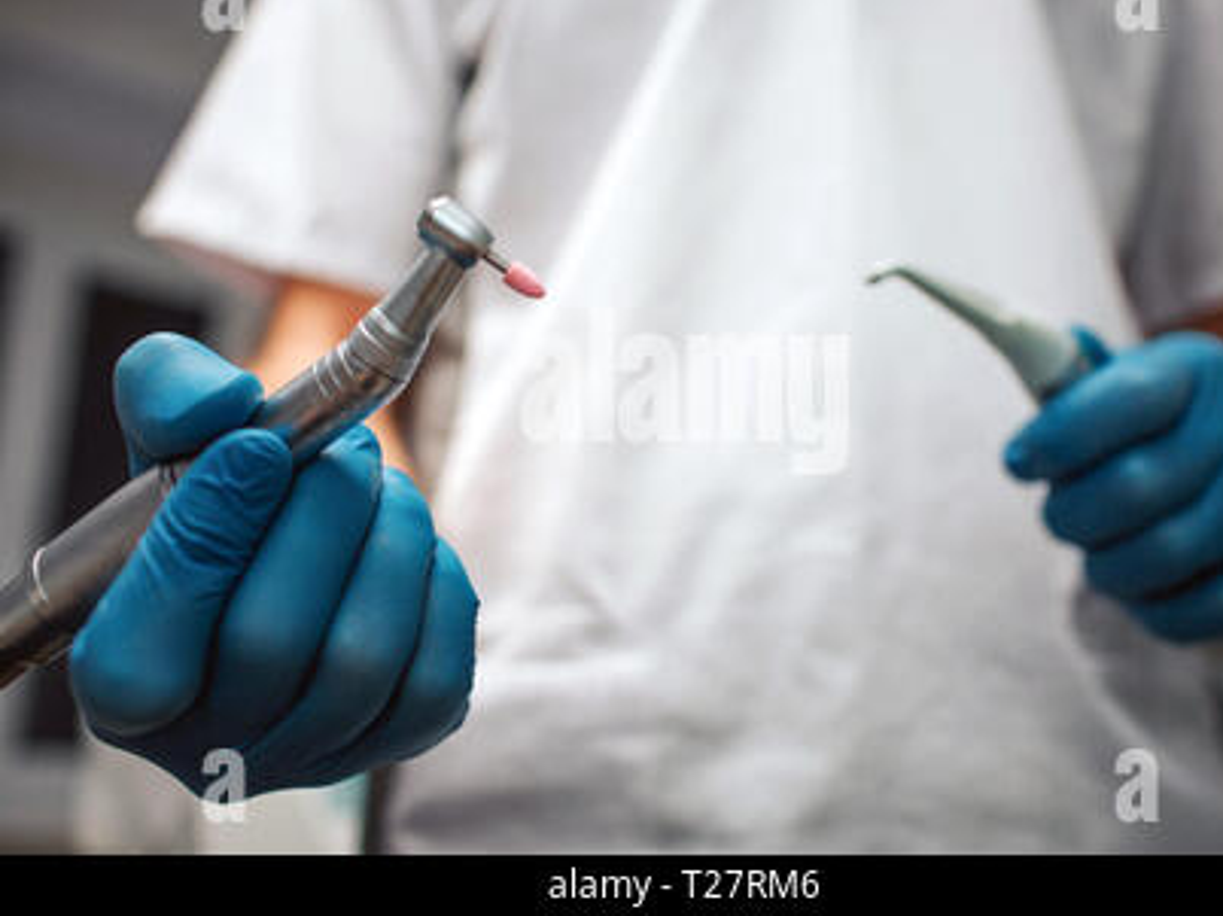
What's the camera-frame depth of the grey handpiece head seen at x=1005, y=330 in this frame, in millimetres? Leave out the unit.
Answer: 430
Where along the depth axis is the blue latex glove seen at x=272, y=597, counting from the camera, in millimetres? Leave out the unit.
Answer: 323
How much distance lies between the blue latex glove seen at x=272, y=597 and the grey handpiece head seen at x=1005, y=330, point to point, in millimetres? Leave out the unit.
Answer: 226
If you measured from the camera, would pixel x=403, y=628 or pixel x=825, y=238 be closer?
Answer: pixel x=403, y=628
